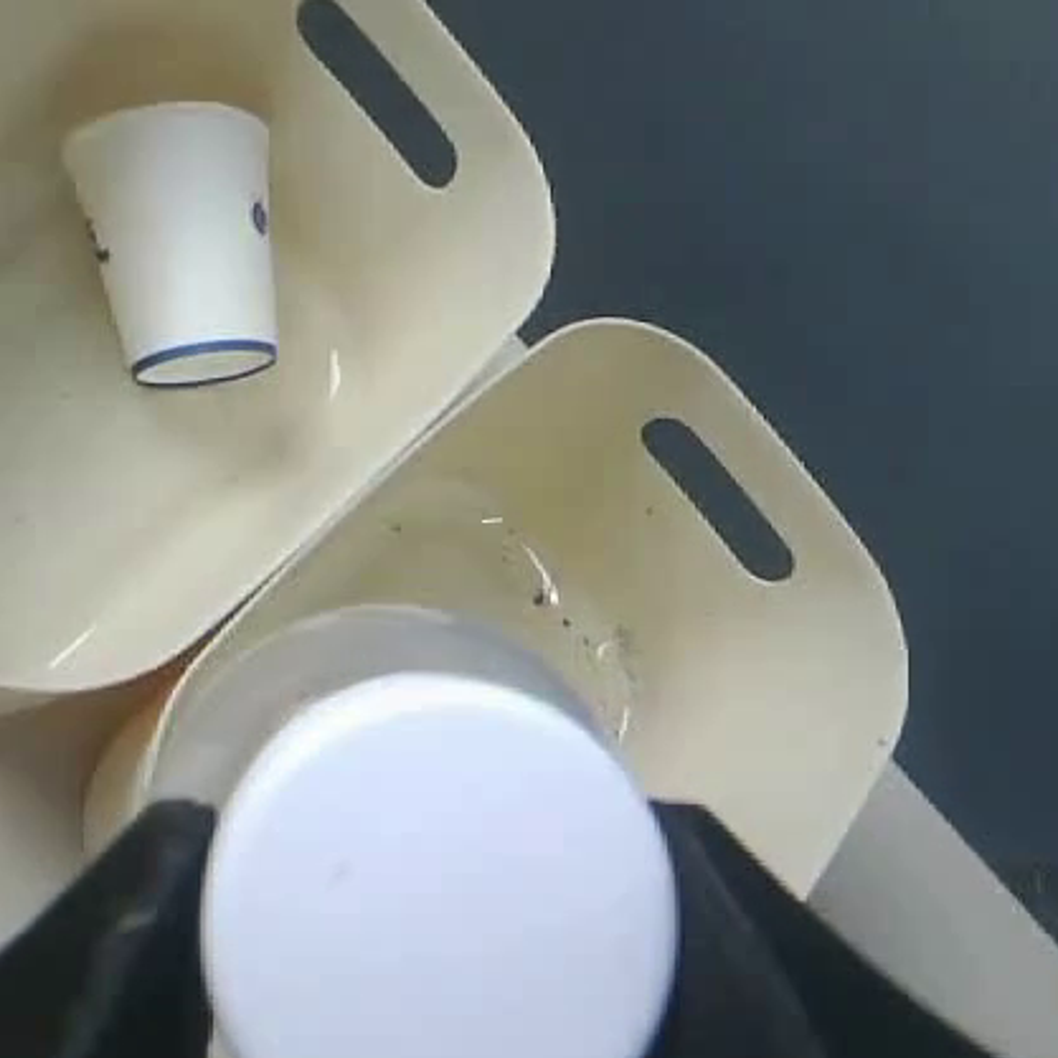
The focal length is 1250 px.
The estimated length of the cup located at [176, 242] is 9.7 centimetres.
A grasp on the cup located at [176, 242] requires a jaw opening of about 6.2 centimetres.
The camera's distance to the cup located at [176, 242] comes out to 43.3 centimetres.
